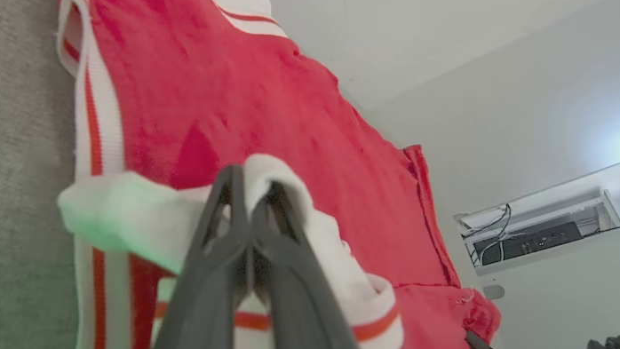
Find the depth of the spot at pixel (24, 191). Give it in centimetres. Approximately 11.5 cm.
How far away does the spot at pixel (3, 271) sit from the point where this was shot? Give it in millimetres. 104 mm, roughly.
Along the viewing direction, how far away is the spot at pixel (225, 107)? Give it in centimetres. The spot at pixel (225, 107) sits about 19.1 cm away.
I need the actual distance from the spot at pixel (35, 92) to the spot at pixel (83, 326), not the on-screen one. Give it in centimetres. Close to 7.2 cm.
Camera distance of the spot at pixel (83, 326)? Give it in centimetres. 11.5 cm.
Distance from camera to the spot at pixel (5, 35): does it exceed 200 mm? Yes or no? no
